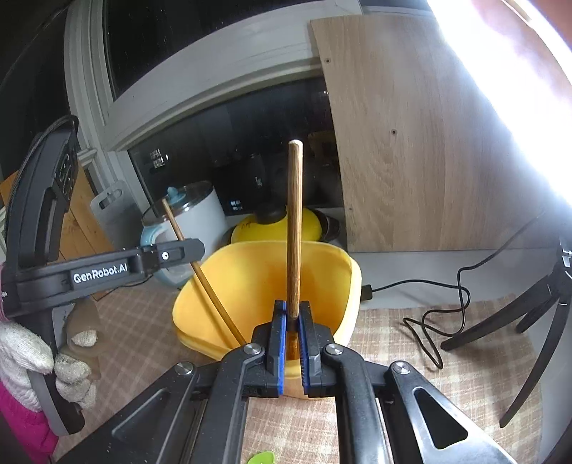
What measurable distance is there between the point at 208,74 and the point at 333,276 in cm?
40.4

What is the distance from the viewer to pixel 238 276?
0.721ft

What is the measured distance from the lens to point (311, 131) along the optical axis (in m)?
0.39

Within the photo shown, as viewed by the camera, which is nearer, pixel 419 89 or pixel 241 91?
pixel 419 89

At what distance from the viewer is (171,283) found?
14.56 inches

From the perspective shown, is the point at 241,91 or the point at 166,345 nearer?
the point at 166,345

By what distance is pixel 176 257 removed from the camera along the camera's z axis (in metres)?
0.15

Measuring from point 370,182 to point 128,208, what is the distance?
2.174 feet

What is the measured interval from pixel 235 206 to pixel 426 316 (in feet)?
1.60

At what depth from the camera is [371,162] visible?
0.968 ft

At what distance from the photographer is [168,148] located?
1.565ft

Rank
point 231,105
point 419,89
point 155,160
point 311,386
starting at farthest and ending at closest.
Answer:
1. point 155,160
2. point 231,105
3. point 419,89
4. point 311,386

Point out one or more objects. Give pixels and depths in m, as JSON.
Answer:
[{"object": "yellow bin", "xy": [257, 286], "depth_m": 0.227}]

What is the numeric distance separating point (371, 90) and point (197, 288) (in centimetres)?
33.3

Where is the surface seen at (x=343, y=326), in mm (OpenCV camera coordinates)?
(33, 47, 123)

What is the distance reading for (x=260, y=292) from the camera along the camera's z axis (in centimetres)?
22.9

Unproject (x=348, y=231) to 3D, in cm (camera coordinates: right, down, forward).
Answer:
(10.3, -2.8, 36.5)

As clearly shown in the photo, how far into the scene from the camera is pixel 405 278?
0.31 m
